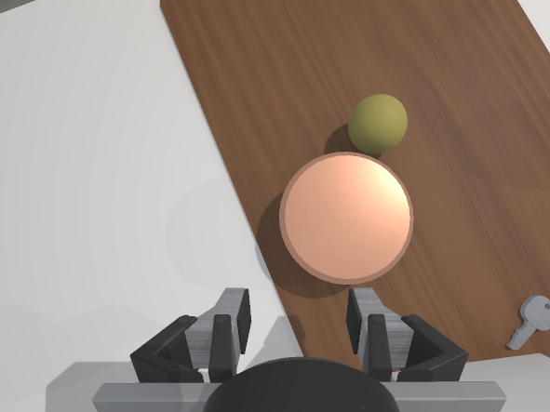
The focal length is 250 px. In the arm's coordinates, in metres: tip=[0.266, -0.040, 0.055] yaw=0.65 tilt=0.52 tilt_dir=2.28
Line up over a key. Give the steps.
Key: at (534, 319)
Going straight down, the gripper lands at: (300, 286)
Offset right in the image ≈ 0.163 m
Offset up in the image ≈ -0.021 m
Image right, in the arm's axes = (cos(yaw), sin(yaw)) = (cos(0.65), sin(0.65)) = (0.796, 0.605)
Image up, in the arm's axes = (-sin(yaw), cos(yaw)) = (-0.605, 0.796)
Move = offset right · image right + offset up · image up = 0.163 · (0.796, 0.605) + (-0.021) · (-0.605, 0.796) = (0.142, 0.082) m
New position = tip + move = (0.266, -0.040) + (0.142, 0.082) = (0.408, 0.042) m
Length of the move = √(0.142² + 0.082²) = 0.164 m
Lined up before moving (within 0.02 m)? 0.164 ≥ 0.02, so no
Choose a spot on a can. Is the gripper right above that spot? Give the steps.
Can: at (346, 218)
Going straight down, the gripper lands at: (300, 286)
Offset right in the image ≈ 0.029 m
Offset up in the image ≈ 0.047 m
Image right, in the arm's axes = (cos(yaw), sin(yaw)) = (cos(0.65), sin(0.65)) = (0.796, 0.605)
Image up, in the arm's axes = (-sin(yaw), cos(yaw)) = (-0.605, 0.796)
Move = offset right · image right + offset up · image up = 0.029 · (0.796, 0.605) + 0.047 · (-0.605, 0.796) = (-0.005, 0.055) m
New position = tip + move = (0.266, -0.040) + (-0.005, 0.055) = (0.261, 0.015) m
Length of the move = √((-0.005)² + 0.055²) = 0.055 m
Lined up (within 0.02 m)? 0.055 ≥ 0.02, so no
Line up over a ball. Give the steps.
Ball: at (377, 124)
Going straight down, the gripper lands at: (300, 286)
Offset right in the image ≈ 0.050 m
Offset up in the image ≈ 0.107 m
Image right, in the arm's axes = (cos(yaw), sin(yaw)) = (cos(0.65), sin(0.65)) = (0.796, 0.605)
Image up, in the arm's axes = (-sin(yaw), cos(yaw)) = (-0.605, 0.796)
Move = offset right · image right + offset up · image up = 0.050 · (0.796, 0.605) + 0.107 · (-0.605, 0.796) = (-0.025, 0.115) m
New position = tip + move = (0.266, -0.040) + (-0.025, 0.115) = (0.241, 0.075) m
Length of the move = √((-0.025)² + 0.115²) = 0.118 m
Lined up before moving (within 0.02 m)? 0.118 ≥ 0.02, so no
